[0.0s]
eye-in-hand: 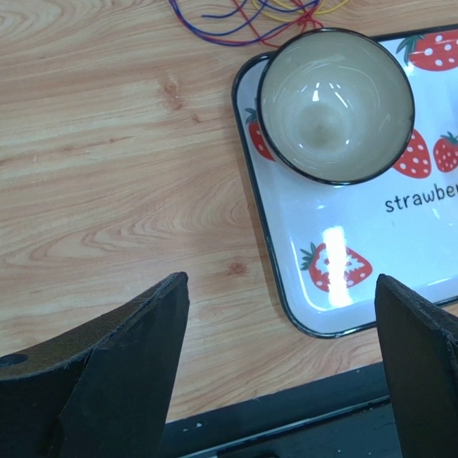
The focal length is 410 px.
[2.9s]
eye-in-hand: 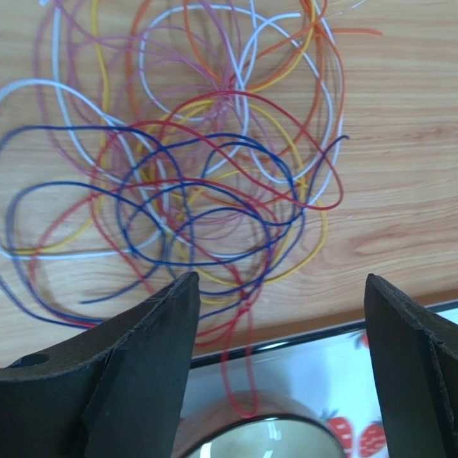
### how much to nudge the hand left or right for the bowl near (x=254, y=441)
Laterally, the bowl near (x=254, y=441) lies away from the gripper tips by 1.6 cm to the left.

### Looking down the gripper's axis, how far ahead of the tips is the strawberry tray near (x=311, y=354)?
The approach-axis offset between the TCP and the strawberry tray near (x=311, y=354) is 5.0 cm.

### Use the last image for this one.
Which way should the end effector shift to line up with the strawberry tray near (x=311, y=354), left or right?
To bring the tool in line with the strawberry tray near (x=311, y=354), nudge it right.

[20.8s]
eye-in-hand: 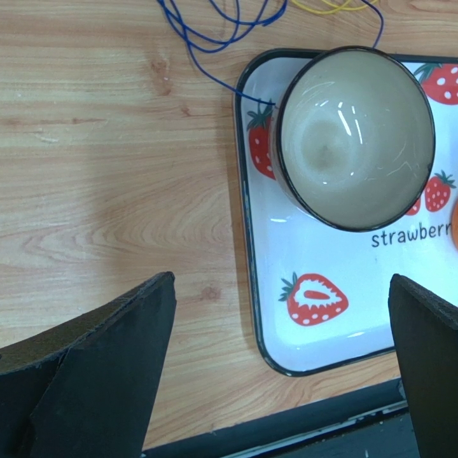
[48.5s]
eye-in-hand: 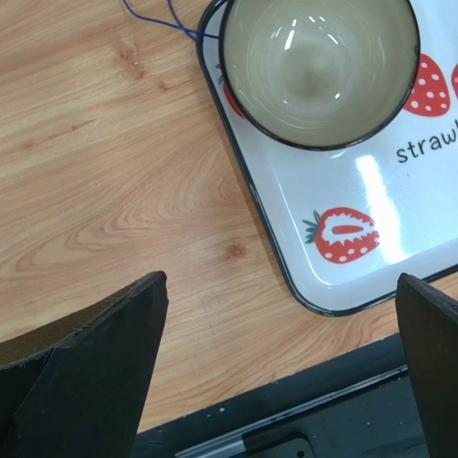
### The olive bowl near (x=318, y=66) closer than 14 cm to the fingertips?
No.

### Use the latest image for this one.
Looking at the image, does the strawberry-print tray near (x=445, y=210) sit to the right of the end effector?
Yes.

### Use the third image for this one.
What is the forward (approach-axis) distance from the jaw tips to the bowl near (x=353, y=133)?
The fingertips would come level with the bowl near (x=353, y=133) after a forward move of 20.3 cm.

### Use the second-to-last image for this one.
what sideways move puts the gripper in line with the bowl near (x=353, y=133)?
The side offset from the fingertips to the bowl near (x=353, y=133) works out to 5.7 cm to the right.

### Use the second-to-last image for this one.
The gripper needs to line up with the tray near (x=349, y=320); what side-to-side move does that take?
The lateral move that lines the hand up with the tray near (x=349, y=320) is 6.0 cm to the right.

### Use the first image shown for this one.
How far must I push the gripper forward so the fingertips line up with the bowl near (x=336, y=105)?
The along-axis distance from the fingertips to the bowl near (x=336, y=105) works out to 25.5 cm.

